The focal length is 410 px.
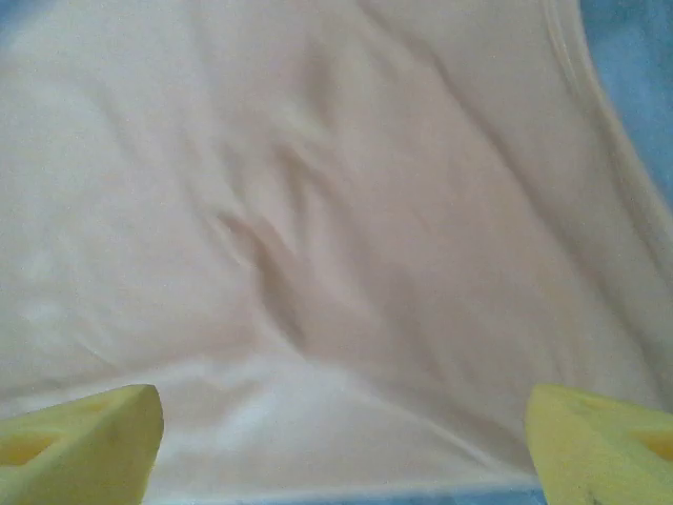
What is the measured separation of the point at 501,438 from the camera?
18.4cm

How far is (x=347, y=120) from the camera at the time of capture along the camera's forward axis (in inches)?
7.78

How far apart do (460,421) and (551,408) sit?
4.68 inches

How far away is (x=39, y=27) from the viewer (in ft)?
0.90

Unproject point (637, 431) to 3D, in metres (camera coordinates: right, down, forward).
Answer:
(0.051, 0.031, 0.069)

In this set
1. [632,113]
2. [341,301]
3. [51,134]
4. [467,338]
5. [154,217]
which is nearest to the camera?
[632,113]

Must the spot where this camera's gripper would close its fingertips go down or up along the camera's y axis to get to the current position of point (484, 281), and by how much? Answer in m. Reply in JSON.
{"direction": "up", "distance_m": 0.021}

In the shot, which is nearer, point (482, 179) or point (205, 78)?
point (482, 179)

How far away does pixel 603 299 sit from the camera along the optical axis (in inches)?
6.44

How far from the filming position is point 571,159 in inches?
6.43

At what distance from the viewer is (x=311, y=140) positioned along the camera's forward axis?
0.20 m

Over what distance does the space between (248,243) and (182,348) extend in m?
0.08

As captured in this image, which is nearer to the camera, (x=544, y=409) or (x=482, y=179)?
(x=544, y=409)

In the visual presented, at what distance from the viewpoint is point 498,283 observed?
7.01 inches

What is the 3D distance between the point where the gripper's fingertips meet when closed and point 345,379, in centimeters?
12.1

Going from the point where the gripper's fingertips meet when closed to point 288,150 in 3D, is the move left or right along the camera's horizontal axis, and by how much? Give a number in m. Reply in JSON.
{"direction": "left", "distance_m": 0.027}

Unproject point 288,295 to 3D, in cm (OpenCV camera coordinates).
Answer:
(-2.8, 2.4, 21.9)

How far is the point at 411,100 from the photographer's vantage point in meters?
0.18

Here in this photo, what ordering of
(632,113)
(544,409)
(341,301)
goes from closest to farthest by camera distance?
(544,409), (632,113), (341,301)

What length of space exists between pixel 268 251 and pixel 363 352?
0.238 ft

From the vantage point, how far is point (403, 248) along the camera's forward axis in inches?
7.59

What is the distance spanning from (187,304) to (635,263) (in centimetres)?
22.6

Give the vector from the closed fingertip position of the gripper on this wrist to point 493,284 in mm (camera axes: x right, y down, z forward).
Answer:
(66, -20, 86)

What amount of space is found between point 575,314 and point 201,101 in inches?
8.46

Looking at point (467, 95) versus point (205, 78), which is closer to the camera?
point (467, 95)

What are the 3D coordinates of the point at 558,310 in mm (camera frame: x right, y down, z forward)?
(91, 26, 170)

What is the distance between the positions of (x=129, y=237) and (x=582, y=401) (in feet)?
0.84
